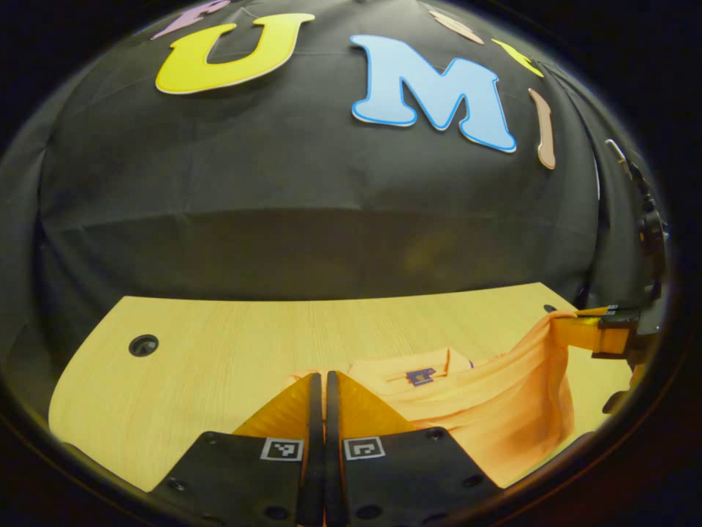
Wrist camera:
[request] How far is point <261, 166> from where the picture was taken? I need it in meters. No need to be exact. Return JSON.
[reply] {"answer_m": 0.33}
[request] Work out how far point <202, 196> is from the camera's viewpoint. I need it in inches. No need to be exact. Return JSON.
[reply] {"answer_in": 13}
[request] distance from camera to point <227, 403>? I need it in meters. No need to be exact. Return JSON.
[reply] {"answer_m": 0.20}
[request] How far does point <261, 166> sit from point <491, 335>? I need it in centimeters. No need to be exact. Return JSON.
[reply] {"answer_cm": 52}
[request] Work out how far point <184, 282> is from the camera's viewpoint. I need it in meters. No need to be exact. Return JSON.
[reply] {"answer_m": 0.38}
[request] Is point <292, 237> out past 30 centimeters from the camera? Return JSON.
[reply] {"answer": true}
